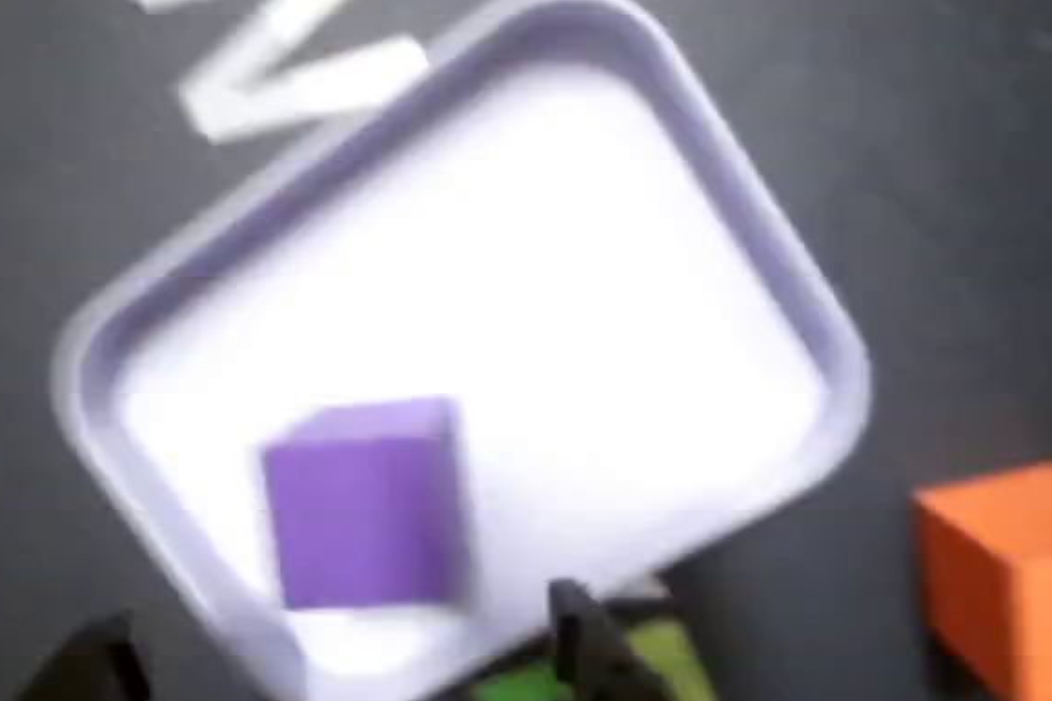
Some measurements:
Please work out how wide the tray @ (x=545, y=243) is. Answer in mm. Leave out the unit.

120

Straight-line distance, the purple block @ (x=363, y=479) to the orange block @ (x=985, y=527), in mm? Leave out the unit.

95

